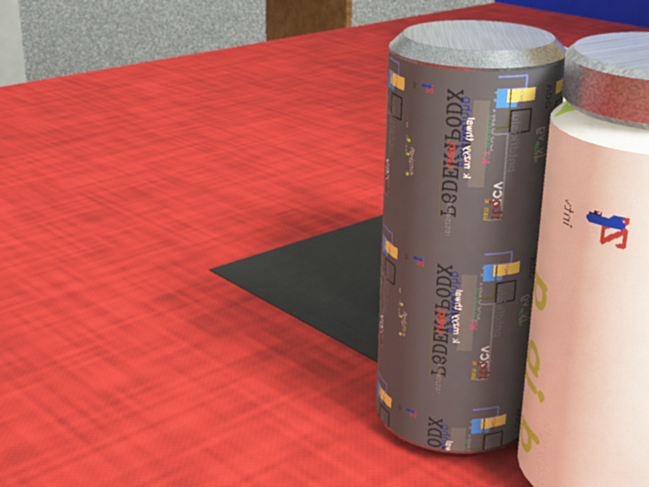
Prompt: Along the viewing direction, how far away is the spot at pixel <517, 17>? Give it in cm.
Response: 107.3 centimetres.

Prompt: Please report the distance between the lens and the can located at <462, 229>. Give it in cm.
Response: 30.8 centimetres.

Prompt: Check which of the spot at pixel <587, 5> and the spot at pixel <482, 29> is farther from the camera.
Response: The spot at pixel <587, 5>.

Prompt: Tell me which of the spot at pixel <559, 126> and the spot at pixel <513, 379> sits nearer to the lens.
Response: The spot at pixel <559, 126>.

